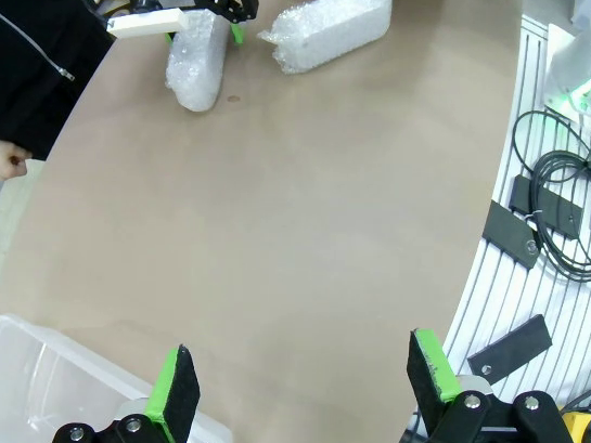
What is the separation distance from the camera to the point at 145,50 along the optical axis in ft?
1.741

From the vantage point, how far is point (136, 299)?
0.452m

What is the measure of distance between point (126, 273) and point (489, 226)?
54.1cm

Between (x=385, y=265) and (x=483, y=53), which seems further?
(x=483, y=53)

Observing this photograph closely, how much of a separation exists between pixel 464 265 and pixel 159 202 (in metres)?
0.384

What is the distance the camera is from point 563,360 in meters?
0.535

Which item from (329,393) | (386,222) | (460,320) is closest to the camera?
(329,393)

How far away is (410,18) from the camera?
516 mm

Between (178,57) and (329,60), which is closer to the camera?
(178,57)

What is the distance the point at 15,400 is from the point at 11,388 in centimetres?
2.7

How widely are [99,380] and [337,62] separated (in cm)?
52.9

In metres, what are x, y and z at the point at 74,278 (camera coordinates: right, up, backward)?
(-0.294, -0.075, -0.461)

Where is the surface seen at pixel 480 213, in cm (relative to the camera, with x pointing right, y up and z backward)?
(23.1, 1.1, -45.3)

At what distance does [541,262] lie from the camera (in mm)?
572

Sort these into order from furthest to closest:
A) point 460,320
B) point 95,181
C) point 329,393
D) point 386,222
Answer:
point 460,320 → point 95,181 → point 386,222 → point 329,393

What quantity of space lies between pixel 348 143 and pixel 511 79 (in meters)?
0.274

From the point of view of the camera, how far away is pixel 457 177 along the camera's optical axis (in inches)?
18.26

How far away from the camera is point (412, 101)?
487mm

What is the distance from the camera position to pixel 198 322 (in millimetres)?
442

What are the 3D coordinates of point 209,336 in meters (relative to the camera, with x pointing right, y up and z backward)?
(-0.100, -0.134, -0.438)

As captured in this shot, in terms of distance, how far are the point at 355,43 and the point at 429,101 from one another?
12.5 cm

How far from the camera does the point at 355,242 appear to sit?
45.4 centimetres

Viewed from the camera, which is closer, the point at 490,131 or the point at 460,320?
the point at 490,131
